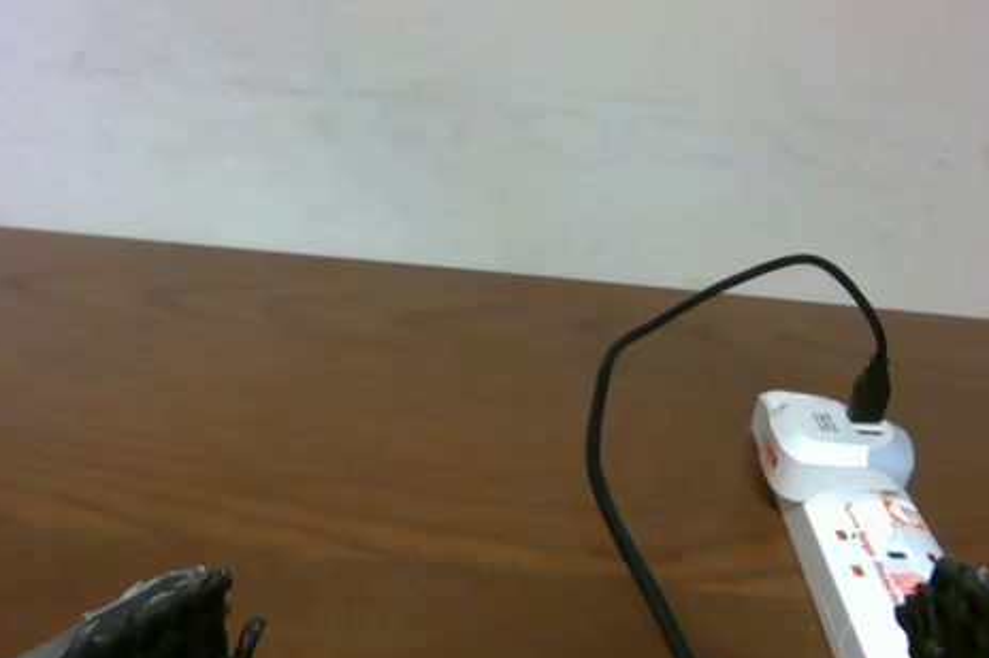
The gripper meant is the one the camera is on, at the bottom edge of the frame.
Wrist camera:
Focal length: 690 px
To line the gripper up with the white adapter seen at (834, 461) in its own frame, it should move 13.1 centimeters to the right and 10.1 centimeters down.
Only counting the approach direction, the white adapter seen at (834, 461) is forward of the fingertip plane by 21.3 centimeters.
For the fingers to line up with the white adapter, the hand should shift 13.1 centimeters to the right.
